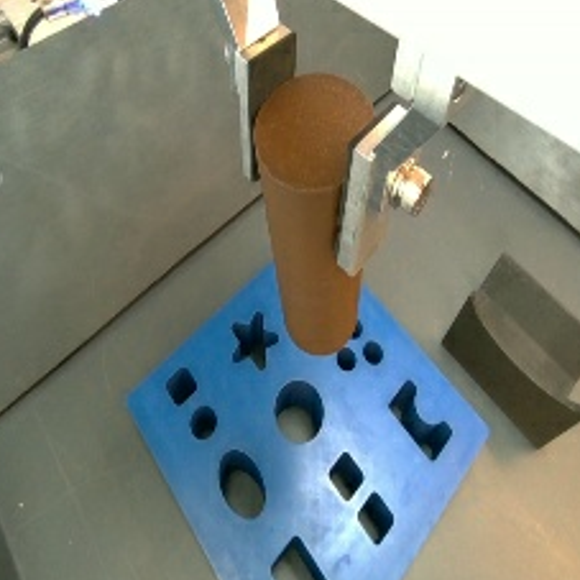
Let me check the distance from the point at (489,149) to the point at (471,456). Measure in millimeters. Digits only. 366
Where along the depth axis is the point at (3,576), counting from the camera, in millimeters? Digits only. 319
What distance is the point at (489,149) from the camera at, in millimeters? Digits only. 570
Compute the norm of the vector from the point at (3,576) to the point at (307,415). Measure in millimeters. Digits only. 272
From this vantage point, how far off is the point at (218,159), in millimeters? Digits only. 475
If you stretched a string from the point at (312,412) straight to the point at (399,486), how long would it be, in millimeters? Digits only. 95
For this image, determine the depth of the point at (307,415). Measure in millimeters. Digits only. 397
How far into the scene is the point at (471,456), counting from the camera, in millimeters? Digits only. 345
